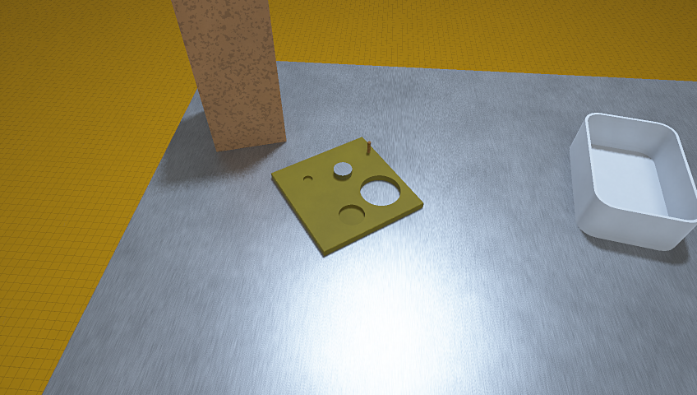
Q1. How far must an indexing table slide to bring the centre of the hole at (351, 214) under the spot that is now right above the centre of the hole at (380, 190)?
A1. roughly 0.051 metres

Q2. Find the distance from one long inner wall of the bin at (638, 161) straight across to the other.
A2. roughly 0.101 metres

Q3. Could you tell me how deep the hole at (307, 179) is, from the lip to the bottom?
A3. roughly 0.004 metres

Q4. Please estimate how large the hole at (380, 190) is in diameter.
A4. roughly 0.049 metres

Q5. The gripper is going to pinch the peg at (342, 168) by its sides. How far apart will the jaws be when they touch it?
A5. roughly 0.023 metres

